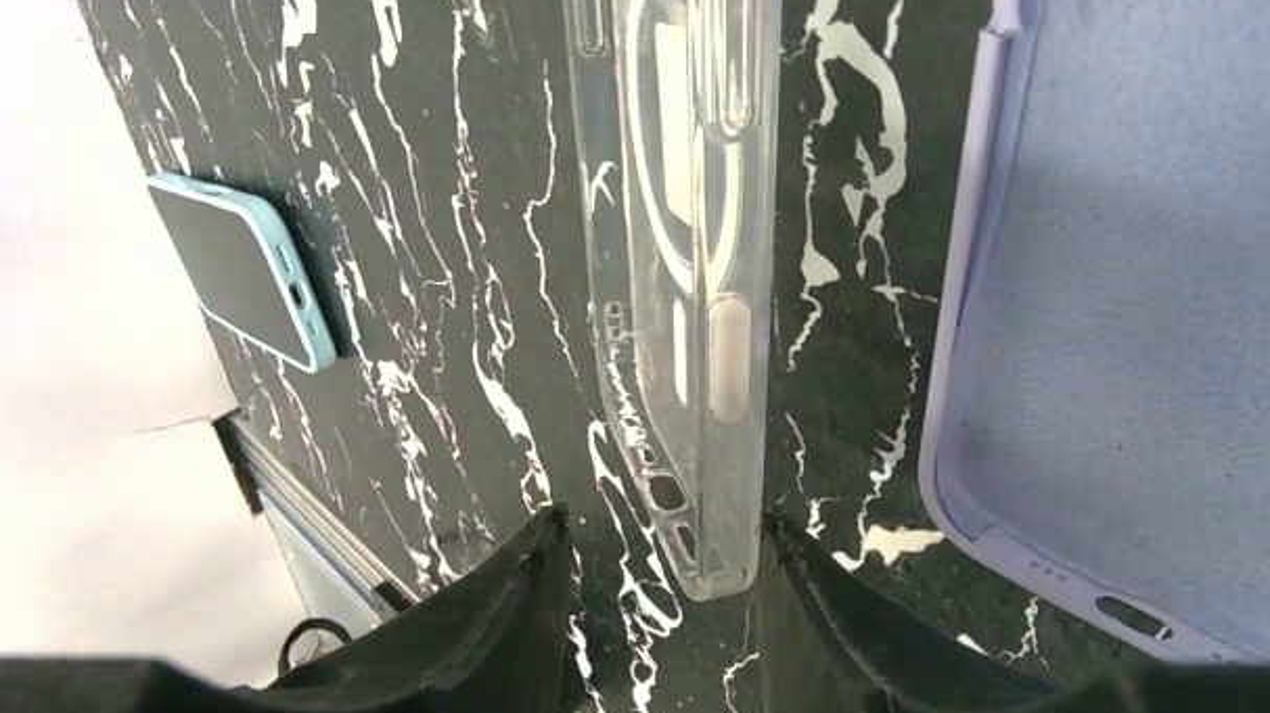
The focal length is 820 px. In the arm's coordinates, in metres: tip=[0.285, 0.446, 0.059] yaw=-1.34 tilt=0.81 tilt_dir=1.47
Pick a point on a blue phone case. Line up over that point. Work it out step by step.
Blue phone case: at (262, 222)
Where the gripper would land: (799, 433)
Gap right in the picture: about -0.243 m
Gap up in the picture: about -0.020 m (measured in the arm's xy plane; from this camera angle, the point appears above the landing spot)
Picture right, in the arm's axes = (cos(yaw), sin(yaw)) = (cos(-1.34), sin(-1.34)) = (0.229, -0.973)
Picture up, in the arm's axes = (-sin(yaw), cos(yaw)) = (0.973, 0.229)
Move = gap right * picture right + gap up * picture up = -0.243 * (0.229, -0.973) + (-0.020) * (0.973, 0.229) = (-0.075, 0.232) m
Goal = tip + move = (0.285, 0.446) + (-0.075, 0.232) = (0.210, 0.678) m
Length of the move = sqrt((-0.075)^2 + 0.232^2) = 0.244 m
Lined up to begin with (within 0.02 m)? 0.244 >= 0.02, so no
